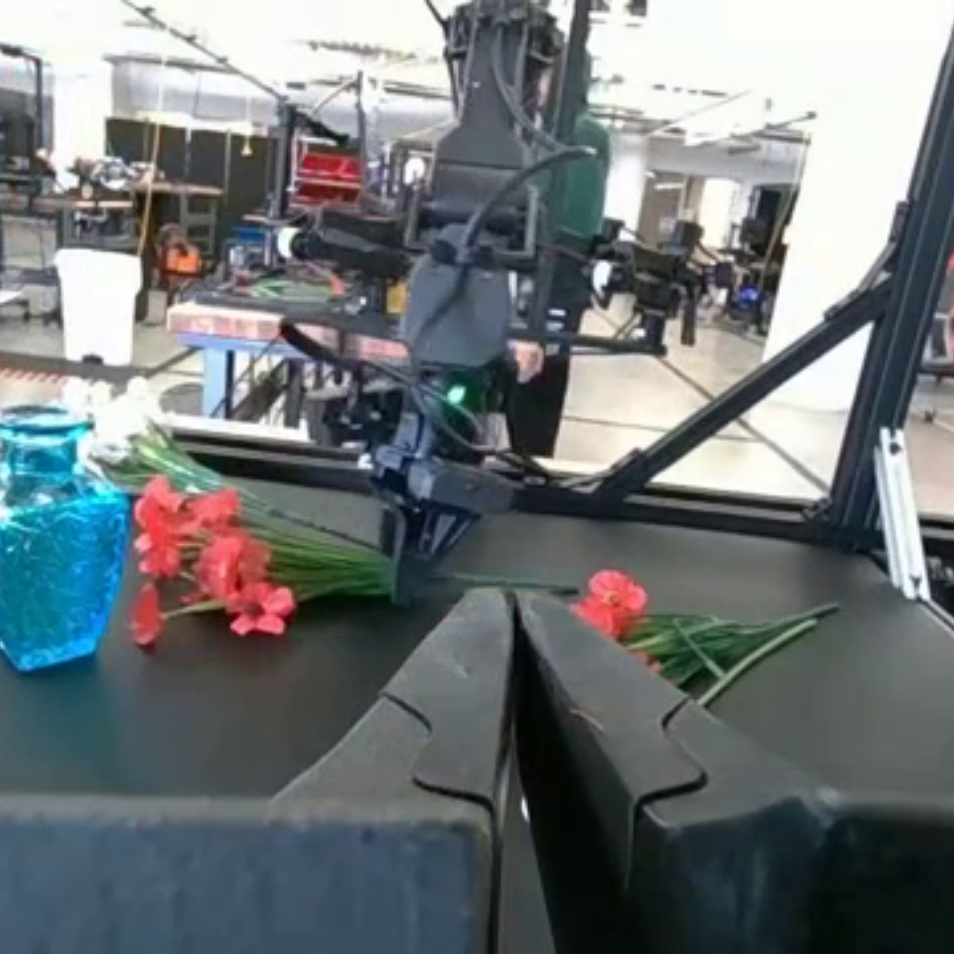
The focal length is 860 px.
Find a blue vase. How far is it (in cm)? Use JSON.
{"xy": [41, 507], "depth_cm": 41.6}
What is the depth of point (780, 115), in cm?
399.3
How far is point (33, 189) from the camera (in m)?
4.708
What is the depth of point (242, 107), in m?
4.639
